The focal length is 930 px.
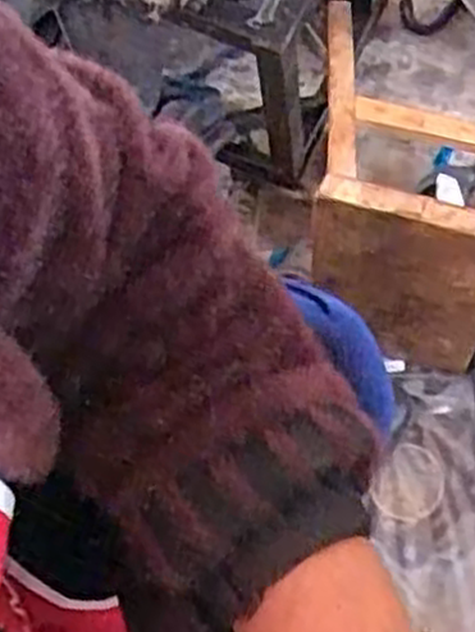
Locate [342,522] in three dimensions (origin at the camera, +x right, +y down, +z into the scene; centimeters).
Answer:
(3.8, 7.4, 34.4)

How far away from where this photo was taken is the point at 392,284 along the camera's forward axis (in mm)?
805

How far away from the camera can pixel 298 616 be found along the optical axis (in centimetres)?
33.0

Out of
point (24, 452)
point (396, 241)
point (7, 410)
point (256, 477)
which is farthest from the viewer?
point (396, 241)

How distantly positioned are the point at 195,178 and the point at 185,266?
0.130ft

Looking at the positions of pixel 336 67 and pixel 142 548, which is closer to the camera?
pixel 142 548

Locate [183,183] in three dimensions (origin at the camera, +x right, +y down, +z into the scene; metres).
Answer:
(-0.021, -0.053, 0.367)

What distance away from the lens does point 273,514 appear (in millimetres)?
334

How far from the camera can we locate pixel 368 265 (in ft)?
2.58

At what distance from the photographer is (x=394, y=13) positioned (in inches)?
43.92

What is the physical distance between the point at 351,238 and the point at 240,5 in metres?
0.23

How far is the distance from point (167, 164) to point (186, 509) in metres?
0.13

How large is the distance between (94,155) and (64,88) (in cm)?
2.6

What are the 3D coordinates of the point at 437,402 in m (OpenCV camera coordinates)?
(0.194, 0.083, 0.905)

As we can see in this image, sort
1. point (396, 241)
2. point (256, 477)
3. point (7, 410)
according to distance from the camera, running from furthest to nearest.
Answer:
point (396, 241), point (256, 477), point (7, 410)

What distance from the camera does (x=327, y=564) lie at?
337mm

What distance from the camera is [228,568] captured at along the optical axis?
34.0 centimetres

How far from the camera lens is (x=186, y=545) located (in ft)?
1.13

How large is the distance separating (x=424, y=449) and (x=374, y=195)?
0.31 m

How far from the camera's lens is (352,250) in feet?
2.52

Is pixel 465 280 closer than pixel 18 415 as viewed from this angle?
No

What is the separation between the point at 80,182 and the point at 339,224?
421mm

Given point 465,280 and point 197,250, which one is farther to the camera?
point 465,280
